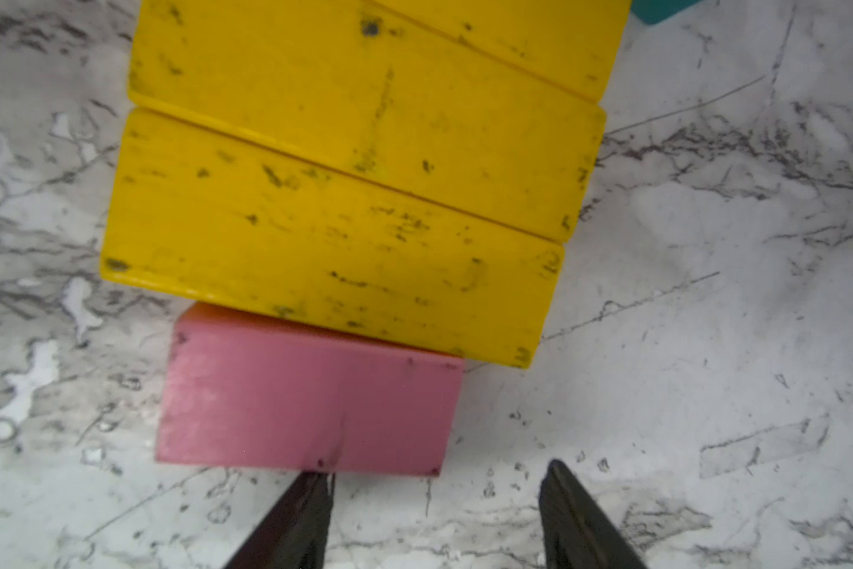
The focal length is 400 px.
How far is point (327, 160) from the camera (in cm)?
7.6
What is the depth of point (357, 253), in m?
0.080
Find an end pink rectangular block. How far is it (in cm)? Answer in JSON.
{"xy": [290, 395], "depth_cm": 8.2}
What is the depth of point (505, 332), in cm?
9.2
